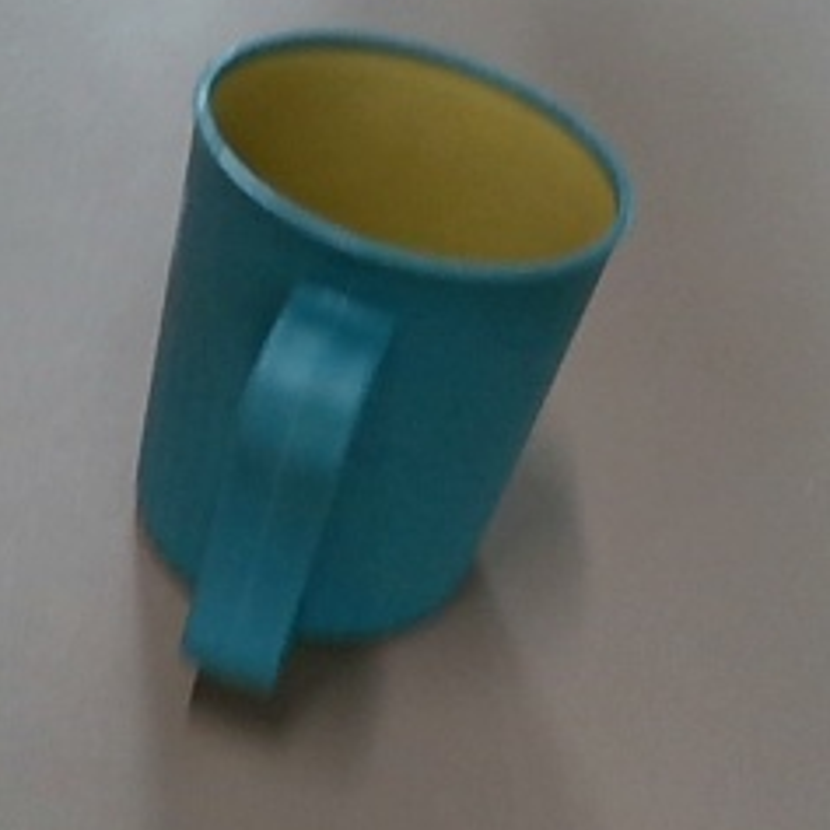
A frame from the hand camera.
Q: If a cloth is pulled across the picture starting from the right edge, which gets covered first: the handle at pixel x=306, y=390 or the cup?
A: the cup
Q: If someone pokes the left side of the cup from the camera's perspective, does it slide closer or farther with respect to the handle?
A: farther
